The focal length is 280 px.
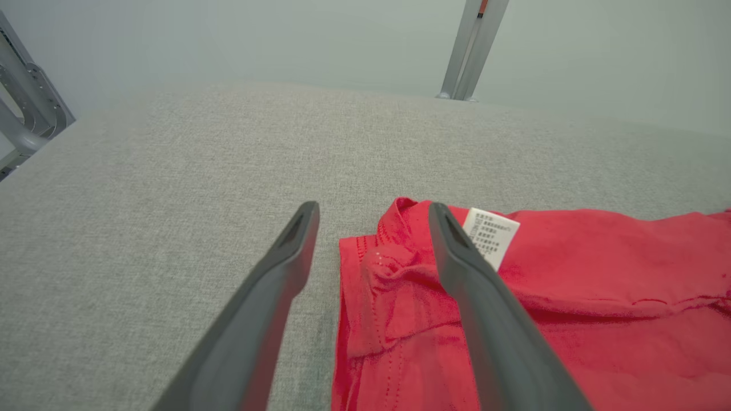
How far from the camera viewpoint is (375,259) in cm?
14.2

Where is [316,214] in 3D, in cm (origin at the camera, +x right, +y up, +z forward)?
(-1.7, -0.6, 10.0)

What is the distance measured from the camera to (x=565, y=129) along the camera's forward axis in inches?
13.38

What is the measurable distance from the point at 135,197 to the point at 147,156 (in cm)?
5.1

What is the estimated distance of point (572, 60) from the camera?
59.1 centimetres

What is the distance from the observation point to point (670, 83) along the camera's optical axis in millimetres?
610

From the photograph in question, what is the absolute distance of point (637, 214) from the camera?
23.5 cm

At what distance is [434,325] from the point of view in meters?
0.134

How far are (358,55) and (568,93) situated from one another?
0.504m

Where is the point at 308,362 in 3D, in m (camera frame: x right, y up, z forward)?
(-0.029, -0.086, 0.143)

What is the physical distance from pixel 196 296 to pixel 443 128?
269 mm

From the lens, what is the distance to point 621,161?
0.294m

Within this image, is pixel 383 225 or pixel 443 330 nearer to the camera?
pixel 443 330

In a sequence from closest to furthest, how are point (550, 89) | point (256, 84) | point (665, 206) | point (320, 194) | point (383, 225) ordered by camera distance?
point (383, 225)
point (320, 194)
point (665, 206)
point (256, 84)
point (550, 89)

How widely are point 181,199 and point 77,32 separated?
28.08 inches

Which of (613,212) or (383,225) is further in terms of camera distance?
(613,212)

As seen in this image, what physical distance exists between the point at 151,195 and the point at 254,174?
0.077m

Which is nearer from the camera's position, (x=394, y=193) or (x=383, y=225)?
(x=383, y=225)

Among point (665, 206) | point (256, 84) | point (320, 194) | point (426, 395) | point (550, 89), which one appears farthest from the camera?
point (550, 89)

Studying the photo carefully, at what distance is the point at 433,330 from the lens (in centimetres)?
13.5

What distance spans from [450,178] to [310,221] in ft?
0.586

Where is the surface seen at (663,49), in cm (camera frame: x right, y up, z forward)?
(64.6, 31.9, 55.9)

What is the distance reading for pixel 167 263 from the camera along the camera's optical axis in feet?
0.563
